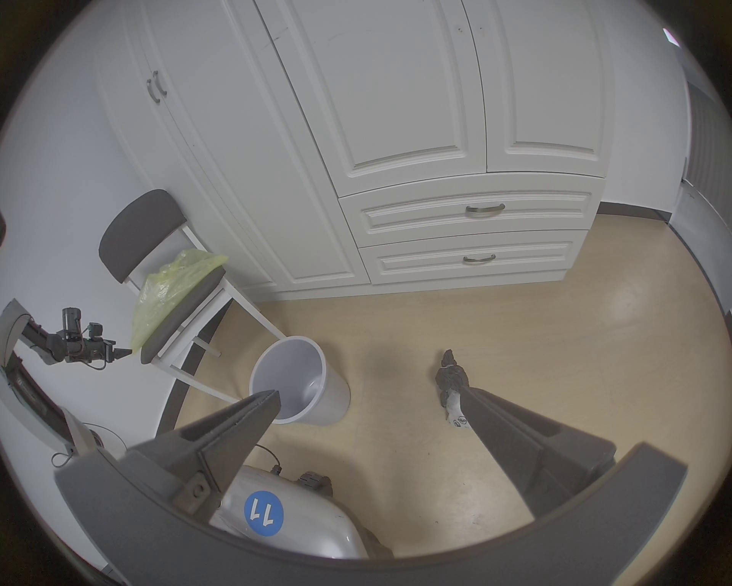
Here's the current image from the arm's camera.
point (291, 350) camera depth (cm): 53.7
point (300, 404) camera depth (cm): 60.3
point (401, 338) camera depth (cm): 68.4
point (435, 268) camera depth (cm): 67.0
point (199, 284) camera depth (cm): 46.3
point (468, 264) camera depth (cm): 63.1
